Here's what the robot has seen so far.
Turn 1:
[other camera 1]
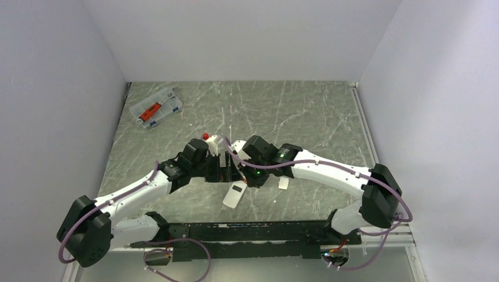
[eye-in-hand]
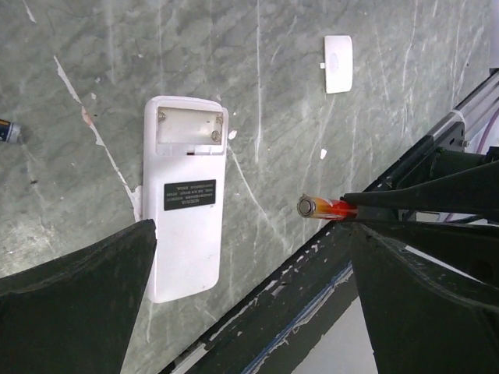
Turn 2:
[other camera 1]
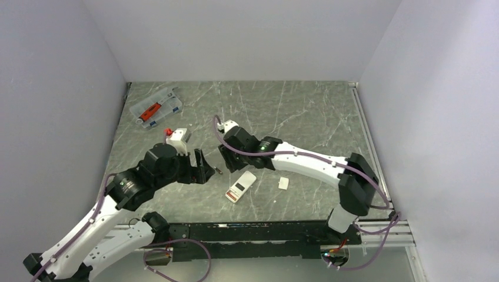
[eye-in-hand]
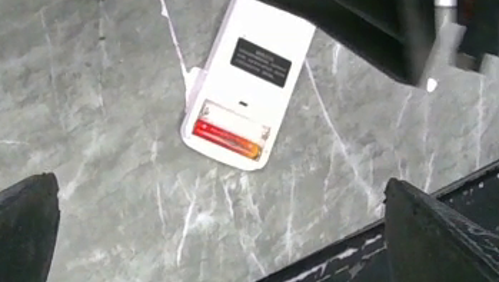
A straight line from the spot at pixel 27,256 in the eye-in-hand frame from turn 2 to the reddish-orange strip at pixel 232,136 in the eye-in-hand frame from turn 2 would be 229 mm long.
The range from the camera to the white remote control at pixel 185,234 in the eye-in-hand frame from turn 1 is 223 mm.
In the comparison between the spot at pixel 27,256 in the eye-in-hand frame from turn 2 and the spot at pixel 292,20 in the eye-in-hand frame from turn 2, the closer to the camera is the spot at pixel 27,256 in the eye-in-hand frame from turn 2.
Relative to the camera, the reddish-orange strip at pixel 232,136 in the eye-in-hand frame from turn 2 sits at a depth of 354 mm.
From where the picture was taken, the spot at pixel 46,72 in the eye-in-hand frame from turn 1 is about 175 mm away.
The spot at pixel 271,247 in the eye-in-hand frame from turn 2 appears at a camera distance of 386 mm.
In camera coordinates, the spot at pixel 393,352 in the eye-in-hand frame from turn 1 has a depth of 97 mm.
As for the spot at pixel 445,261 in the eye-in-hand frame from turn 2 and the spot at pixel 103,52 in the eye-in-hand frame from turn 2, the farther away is the spot at pixel 103,52 in the eye-in-hand frame from turn 2.
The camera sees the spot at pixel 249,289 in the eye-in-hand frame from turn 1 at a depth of 293 mm.
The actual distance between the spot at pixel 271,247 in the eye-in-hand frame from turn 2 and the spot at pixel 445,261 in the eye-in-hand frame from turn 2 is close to 284 mm.
